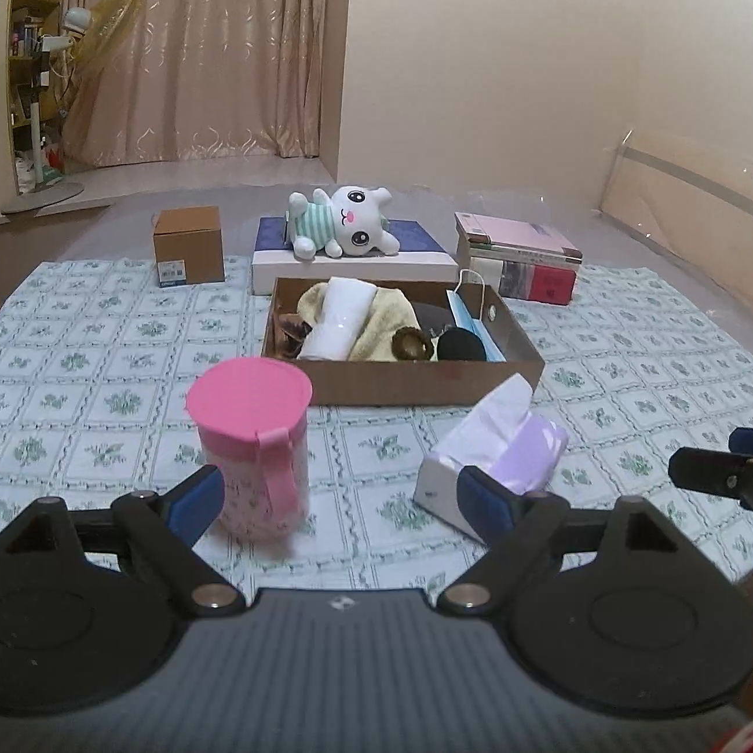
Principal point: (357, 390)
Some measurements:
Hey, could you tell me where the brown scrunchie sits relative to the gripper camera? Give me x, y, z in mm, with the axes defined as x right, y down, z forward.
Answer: [91, -26, 533]
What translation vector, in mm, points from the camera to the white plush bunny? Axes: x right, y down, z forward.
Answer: [9, -236, 683]
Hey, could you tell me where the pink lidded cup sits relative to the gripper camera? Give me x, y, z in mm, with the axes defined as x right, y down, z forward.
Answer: [-57, 52, 275]
